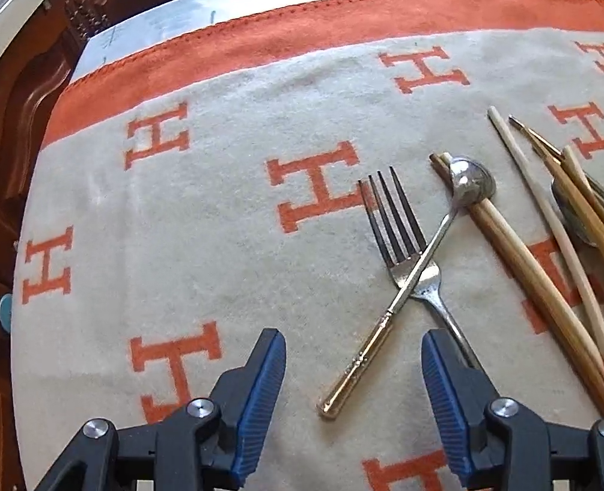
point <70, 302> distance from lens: 177 millimetres
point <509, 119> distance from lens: 181 millimetres
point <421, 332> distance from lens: 144 millimetres
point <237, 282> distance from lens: 166 millimetres
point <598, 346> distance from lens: 121 millimetres
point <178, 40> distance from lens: 265 millimetres
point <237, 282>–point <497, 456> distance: 128 millimetres
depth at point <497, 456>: 63 millimetres
